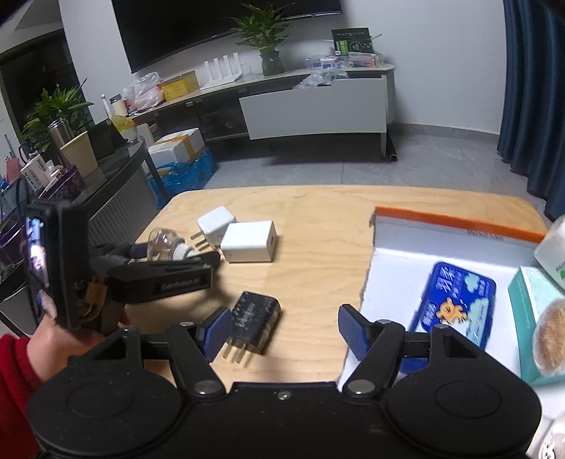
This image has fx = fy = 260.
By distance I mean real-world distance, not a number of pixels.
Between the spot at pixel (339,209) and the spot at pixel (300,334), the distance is 16.2cm.
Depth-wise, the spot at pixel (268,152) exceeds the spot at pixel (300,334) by 117.2cm.
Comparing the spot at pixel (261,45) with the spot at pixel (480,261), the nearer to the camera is the spot at pixel (480,261).
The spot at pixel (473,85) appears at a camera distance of 94.8cm.
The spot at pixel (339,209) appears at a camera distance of 30.4cm.
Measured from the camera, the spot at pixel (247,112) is 98.9cm away.
